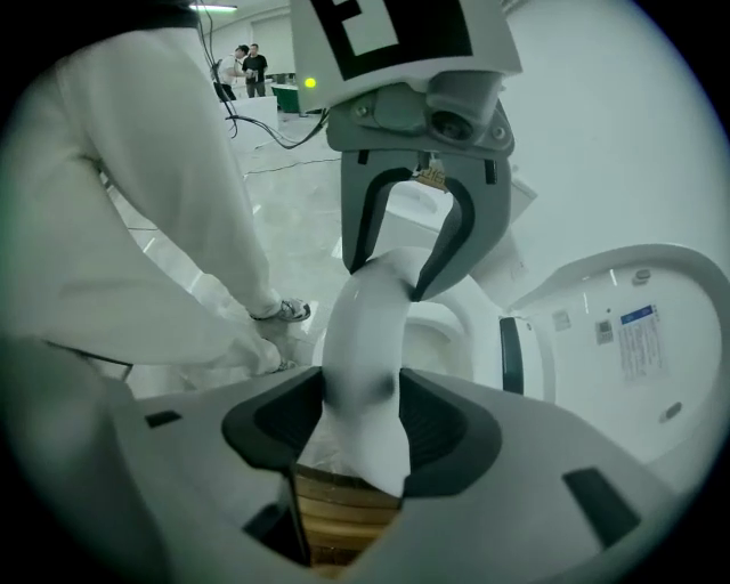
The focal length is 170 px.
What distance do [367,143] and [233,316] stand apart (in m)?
0.971

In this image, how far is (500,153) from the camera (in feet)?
0.188

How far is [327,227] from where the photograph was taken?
108.1 centimetres

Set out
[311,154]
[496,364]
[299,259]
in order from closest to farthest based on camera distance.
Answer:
[496,364], [299,259], [311,154]

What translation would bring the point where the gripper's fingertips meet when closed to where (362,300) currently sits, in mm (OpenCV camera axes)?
(6, -44, 6)

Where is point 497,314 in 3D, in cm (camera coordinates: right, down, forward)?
(37.3, 7.8, 40.4)

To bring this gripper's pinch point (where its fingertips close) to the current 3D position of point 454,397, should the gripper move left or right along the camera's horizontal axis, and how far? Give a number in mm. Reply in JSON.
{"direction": "right", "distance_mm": 41}

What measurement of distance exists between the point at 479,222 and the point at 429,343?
493 millimetres

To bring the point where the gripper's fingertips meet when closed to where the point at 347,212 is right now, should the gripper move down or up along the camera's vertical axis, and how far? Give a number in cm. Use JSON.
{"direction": "up", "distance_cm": 10.3}

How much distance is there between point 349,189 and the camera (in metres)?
0.101

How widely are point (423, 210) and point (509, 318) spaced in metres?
0.630

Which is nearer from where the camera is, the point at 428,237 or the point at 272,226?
the point at 428,237

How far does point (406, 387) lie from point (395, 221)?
2.312ft

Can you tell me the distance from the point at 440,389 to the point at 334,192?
4.848ft

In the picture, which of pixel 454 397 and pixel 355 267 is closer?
pixel 454 397

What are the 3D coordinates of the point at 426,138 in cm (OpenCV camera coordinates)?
(3.1, -7.4, 6.7)

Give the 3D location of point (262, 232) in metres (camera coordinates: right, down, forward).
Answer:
(-0.659, -0.356, 1.004)

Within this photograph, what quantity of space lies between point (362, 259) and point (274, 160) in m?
2.057

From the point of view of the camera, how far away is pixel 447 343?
469 mm

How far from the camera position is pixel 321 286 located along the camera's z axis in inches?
34.79

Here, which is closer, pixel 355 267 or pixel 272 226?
pixel 355 267

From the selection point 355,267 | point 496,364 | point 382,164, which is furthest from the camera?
point 496,364

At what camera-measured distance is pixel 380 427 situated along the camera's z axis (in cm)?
9.1

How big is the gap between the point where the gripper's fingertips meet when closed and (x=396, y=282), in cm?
6.7

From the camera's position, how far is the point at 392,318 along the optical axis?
115 mm

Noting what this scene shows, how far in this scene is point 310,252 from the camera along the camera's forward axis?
971mm

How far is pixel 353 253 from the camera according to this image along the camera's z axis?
5.06 inches
